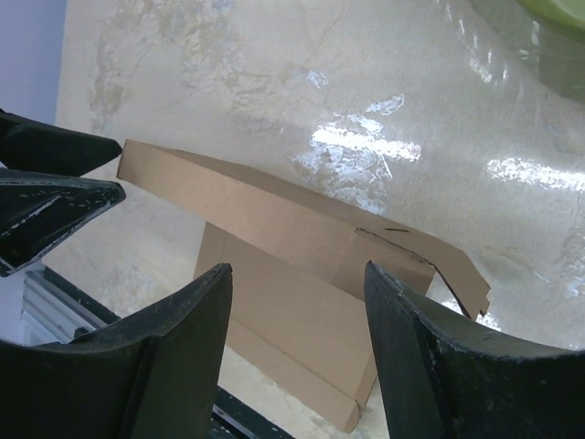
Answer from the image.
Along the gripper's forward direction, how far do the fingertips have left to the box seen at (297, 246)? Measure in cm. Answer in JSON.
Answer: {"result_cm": 2.5}
